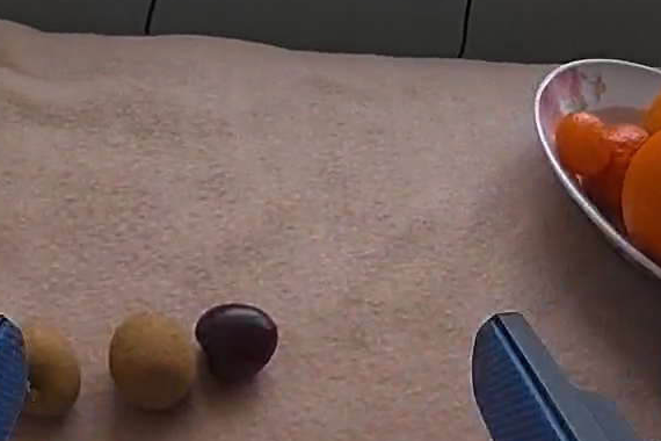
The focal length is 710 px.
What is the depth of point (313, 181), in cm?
29.2
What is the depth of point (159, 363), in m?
0.19
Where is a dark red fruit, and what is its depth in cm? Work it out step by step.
Location: (238, 340)
Edge pixels: (227, 303), (252, 378)
Size in the image = sqrt((252 - 227)**2 + (378 - 303)**2) = 79 px
Actual size ~ 2.4 cm
Distance = focal length * actual size / size in the image = 710 * 2.4 / 79 = 21.6 cm
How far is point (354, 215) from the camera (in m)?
0.28
